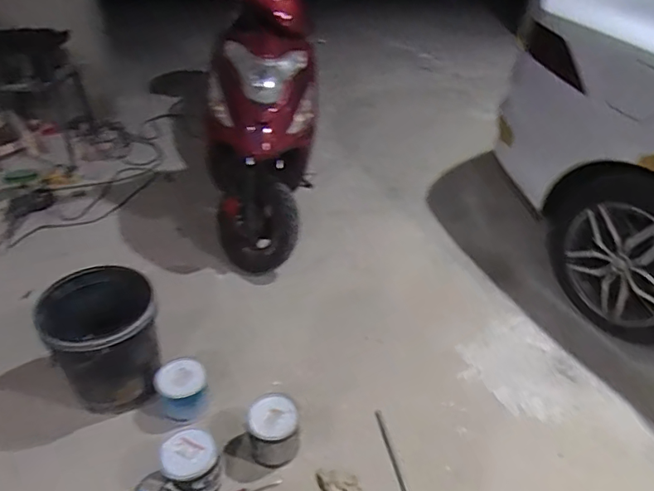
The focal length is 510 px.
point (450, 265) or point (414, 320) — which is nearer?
point (414, 320)

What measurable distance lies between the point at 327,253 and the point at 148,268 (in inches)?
27.49

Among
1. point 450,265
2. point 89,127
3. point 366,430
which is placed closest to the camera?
point 366,430

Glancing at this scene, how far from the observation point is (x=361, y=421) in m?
1.693

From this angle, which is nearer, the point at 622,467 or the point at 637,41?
the point at 622,467

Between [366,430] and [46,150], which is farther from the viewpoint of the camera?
[46,150]

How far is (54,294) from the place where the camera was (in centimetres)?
155.3

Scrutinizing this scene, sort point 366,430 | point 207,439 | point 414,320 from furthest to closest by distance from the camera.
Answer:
1. point 414,320
2. point 366,430
3. point 207,439

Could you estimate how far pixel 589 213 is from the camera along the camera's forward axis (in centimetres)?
182.5

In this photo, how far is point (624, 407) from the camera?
160.6 cm

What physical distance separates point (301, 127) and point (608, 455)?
1459mm

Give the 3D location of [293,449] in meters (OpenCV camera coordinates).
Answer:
(-0.097, 0.594, 1.510)

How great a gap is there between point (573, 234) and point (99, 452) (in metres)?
1.758

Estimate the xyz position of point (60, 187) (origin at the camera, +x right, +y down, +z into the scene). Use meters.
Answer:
(-1.129, -0.248, 2.253)

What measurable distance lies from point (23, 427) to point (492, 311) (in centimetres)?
161.1

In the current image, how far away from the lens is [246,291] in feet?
6.606

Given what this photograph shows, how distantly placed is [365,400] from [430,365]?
0.810 feet

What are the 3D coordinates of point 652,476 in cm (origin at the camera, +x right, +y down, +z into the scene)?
(96.0, 68.0, 146.4)

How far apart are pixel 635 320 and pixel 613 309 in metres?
0.077

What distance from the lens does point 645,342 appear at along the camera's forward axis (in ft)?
5.911

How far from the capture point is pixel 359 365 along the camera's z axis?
177.1 centimetres

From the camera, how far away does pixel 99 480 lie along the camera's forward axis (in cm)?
146.8

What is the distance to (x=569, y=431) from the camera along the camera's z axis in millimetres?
1565
